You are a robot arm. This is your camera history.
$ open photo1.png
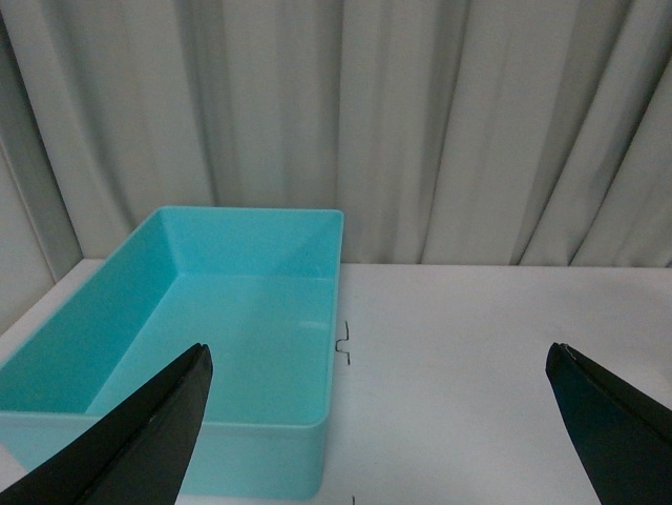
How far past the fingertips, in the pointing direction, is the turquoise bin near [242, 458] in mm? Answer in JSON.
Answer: {"answer_mm": 101}
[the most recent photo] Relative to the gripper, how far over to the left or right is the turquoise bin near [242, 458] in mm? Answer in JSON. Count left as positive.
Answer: {"left_mm": 72}
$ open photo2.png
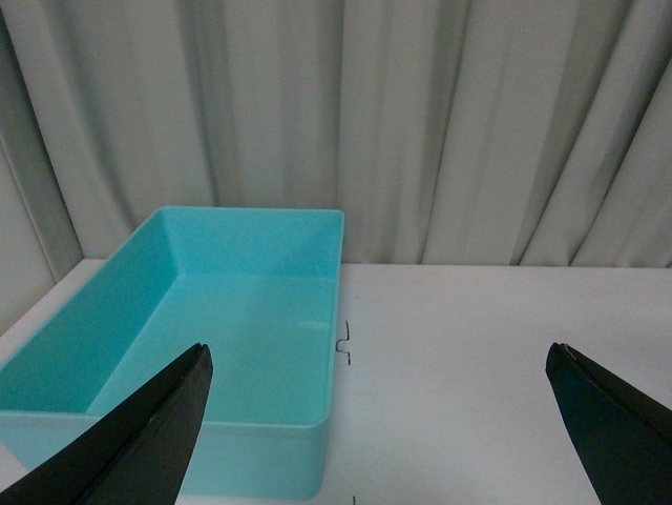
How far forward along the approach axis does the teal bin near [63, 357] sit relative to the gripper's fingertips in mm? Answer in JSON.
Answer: {"answer_mm": 195}
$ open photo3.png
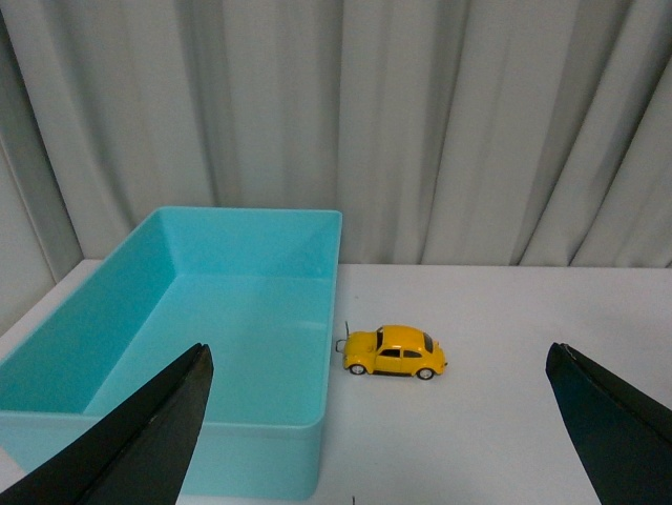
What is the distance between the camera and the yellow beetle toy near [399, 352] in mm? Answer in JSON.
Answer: {"answer_mm": 419}
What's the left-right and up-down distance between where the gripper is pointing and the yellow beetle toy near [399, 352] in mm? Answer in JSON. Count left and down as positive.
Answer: {"left_mm": -55, "down_mm": 221}
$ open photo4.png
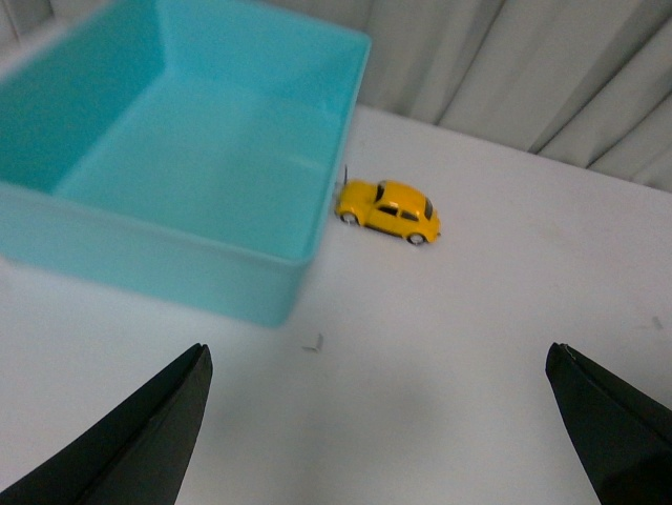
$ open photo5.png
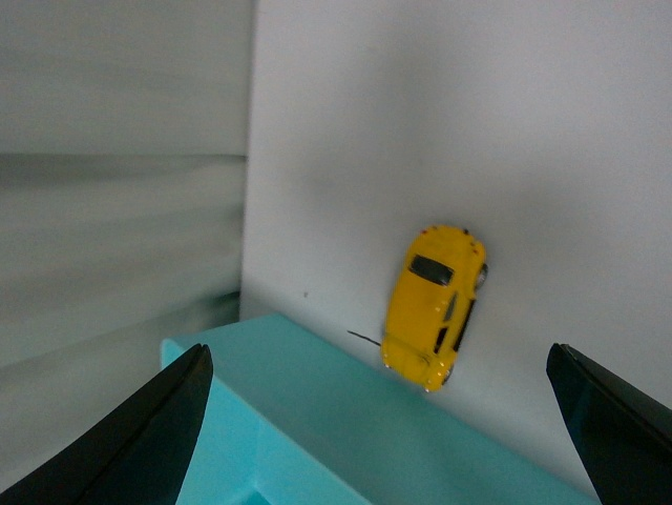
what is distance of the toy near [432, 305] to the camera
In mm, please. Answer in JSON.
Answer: {"answer_mm": 237}
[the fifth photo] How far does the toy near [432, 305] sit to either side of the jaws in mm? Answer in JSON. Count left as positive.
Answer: {"left_mm": -46}
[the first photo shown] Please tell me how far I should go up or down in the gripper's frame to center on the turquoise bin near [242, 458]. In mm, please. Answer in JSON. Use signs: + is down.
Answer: {"down_mm": 190}
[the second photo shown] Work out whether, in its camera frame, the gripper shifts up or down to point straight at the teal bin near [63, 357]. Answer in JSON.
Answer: {"answer": "down"}
